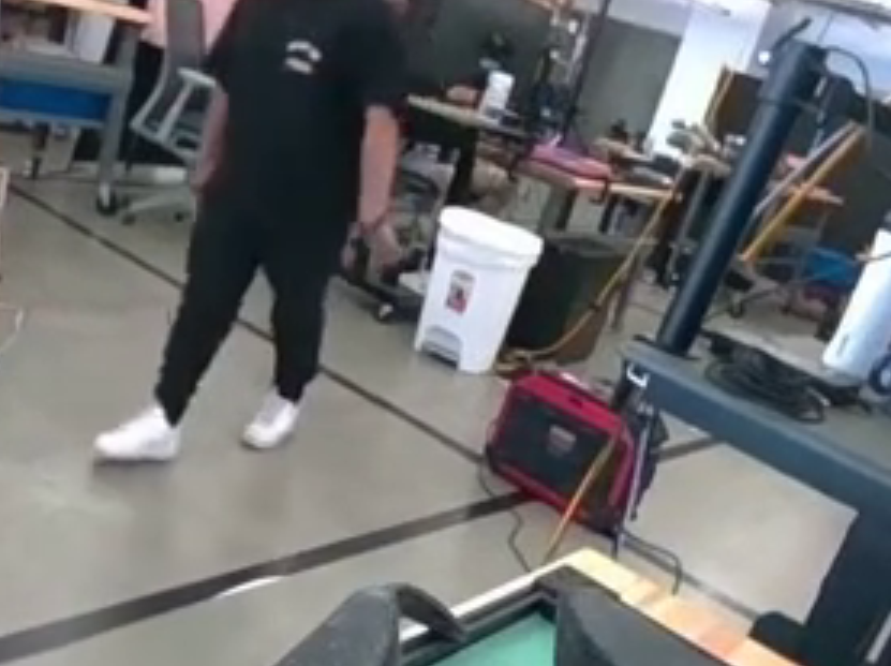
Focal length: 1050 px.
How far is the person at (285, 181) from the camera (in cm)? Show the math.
True size ~ 47.6 cm
Endpoints: (204, 157), (389, 212)
Size in the image = sqrt((389 - 204)**2 + (212 - 157)**2) = 193 px
Depth = focal length * true size / size in the image = 1050 * 47.6 / 193 = 259.0 cm
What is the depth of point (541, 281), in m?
4.16
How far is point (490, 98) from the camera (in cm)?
425.0
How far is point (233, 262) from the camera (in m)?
2.59
